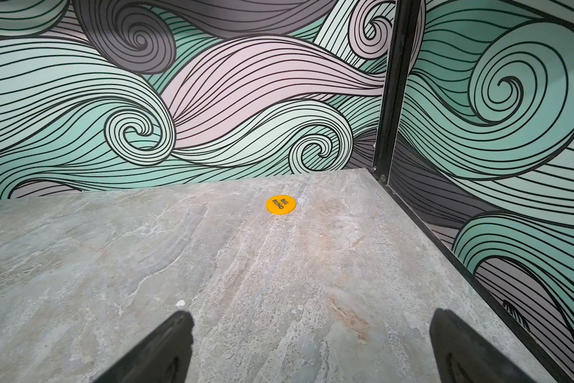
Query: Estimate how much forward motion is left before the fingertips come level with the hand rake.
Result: Not visible.
